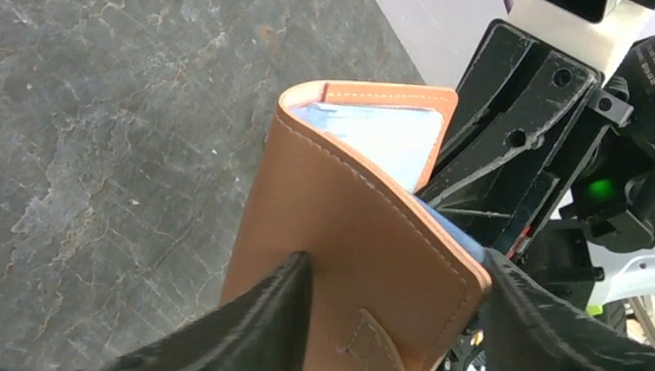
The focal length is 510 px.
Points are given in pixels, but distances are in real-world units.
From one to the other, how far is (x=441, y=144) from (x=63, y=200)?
187mm

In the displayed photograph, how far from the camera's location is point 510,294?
100 millimetres

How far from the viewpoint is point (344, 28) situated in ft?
1.836

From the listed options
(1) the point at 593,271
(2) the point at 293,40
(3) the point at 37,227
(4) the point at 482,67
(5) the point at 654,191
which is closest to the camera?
(4) the point at 482,67

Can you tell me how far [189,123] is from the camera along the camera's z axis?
0.348 meters

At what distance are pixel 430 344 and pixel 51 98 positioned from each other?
24.7 cm

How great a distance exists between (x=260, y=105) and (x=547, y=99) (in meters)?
0.247

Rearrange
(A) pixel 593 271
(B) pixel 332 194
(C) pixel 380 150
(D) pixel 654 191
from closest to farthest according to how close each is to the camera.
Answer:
(B) pixel 332 194 < (C) pixel 380 150 < (D) pixel 654 191 < (A) pixel 593 271

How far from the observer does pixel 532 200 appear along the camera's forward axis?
230 millimetres

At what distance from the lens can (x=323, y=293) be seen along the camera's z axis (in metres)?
0.137

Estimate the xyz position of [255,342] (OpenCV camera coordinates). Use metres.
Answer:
(-0.012, 0.026, 0.087)

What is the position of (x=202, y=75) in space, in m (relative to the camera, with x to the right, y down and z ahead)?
(-0.085, -0.077, 0.373)

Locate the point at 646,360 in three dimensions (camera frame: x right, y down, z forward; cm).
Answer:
(4.4, 2.4, 6.4)

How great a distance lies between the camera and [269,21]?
458mm

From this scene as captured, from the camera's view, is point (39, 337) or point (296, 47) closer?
point (39, 337)

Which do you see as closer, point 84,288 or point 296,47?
point 84,288

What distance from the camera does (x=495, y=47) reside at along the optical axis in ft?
0.746

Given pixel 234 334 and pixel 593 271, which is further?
pixel 593 271

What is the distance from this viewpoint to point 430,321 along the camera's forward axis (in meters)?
0.120

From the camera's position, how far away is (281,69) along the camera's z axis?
1.466 feet

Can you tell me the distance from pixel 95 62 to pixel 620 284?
419mm
